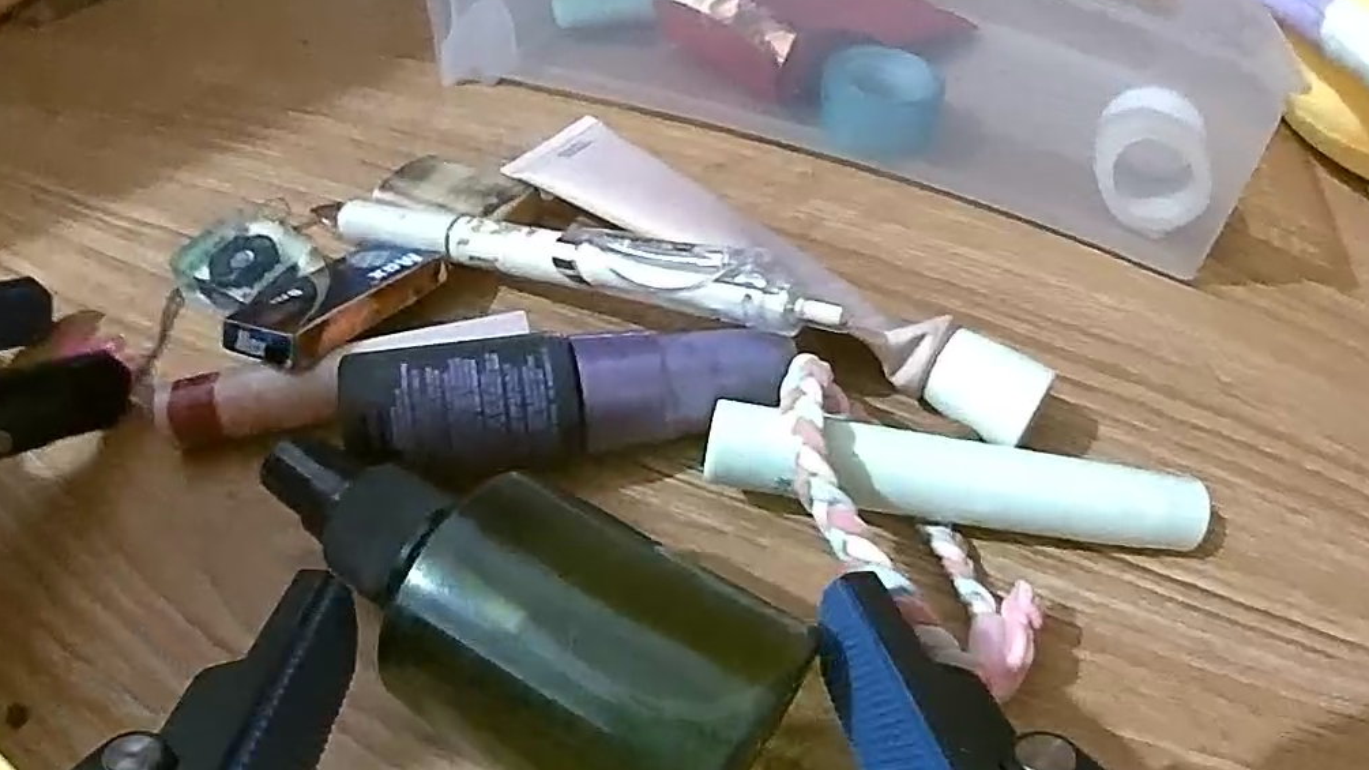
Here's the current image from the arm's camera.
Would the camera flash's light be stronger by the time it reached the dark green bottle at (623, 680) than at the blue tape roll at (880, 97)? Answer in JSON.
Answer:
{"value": "yes"}
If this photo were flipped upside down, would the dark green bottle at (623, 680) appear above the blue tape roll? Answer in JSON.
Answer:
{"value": "yes"}
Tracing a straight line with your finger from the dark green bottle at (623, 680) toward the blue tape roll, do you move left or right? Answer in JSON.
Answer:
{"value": "right"}
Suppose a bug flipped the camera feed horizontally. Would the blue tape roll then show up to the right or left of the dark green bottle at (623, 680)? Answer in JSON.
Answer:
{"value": "left"}
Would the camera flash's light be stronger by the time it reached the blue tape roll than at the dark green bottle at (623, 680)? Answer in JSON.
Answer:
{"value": "no"}
